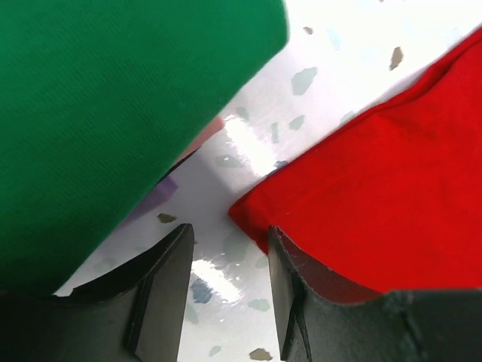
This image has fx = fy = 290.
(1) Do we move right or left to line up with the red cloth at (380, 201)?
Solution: right
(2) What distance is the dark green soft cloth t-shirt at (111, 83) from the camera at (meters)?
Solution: 0.052
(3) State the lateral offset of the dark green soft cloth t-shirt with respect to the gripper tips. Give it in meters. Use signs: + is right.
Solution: -0.016
